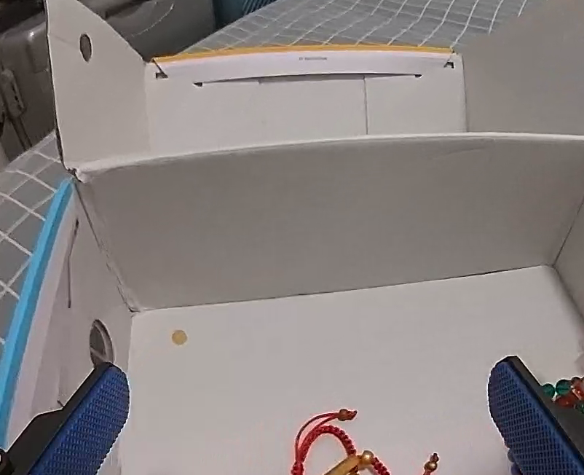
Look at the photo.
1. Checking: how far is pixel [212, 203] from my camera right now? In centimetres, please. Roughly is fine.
25cm
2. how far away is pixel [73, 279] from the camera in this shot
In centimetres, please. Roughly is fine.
21cm
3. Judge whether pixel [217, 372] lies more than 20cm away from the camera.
Yes
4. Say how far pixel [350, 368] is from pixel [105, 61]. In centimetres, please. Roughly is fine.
28cm
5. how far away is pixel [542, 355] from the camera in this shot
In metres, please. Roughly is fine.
0.26m
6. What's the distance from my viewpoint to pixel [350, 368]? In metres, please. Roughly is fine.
0.26m
